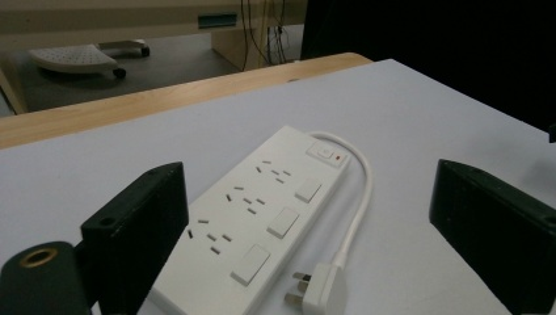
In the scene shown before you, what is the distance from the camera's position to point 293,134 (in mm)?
317

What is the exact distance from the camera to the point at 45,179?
0.257 m

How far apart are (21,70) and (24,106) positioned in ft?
1.523

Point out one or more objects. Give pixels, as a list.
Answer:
- cord (359, 211)

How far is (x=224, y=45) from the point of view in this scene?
6.203ft

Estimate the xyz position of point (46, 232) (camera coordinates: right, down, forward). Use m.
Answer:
(-0.180, 0.058, 0.219)

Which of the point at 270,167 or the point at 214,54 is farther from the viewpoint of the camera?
the point at 214,54

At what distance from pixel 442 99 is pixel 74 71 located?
1.676 m

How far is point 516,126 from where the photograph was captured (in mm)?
454

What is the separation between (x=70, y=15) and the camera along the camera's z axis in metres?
1.047

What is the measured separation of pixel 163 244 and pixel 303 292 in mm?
148

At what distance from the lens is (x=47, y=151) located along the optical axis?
0.283 m

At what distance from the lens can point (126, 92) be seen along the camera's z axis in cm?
148.3

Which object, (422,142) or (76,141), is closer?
(76,141)

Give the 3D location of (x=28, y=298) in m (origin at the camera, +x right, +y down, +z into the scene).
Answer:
(-0.042, 0.023, 0.047)

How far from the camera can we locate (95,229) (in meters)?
0.060

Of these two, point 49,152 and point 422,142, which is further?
point 422,142

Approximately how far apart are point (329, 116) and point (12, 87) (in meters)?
1.370
